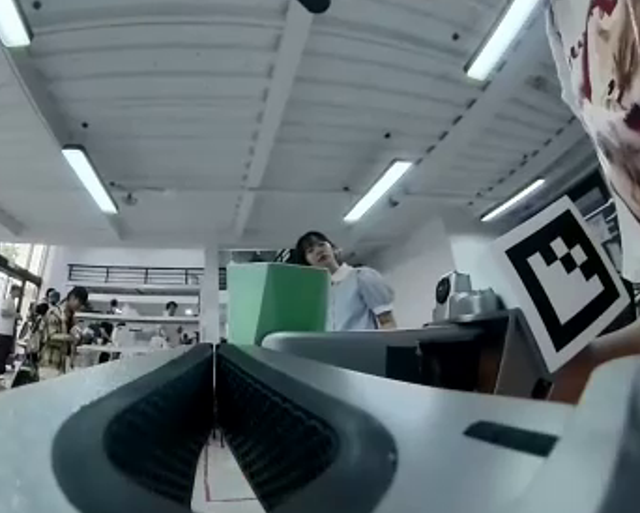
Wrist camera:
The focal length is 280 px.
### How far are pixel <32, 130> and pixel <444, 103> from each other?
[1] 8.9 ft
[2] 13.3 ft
[2] 13.3 ft

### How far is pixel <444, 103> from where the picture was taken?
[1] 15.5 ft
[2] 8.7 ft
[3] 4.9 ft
[2] 8.7 ft

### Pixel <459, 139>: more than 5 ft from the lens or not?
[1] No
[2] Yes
[2] Yes

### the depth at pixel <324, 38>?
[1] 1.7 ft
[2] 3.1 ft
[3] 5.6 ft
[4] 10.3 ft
[3] 5.6 ft

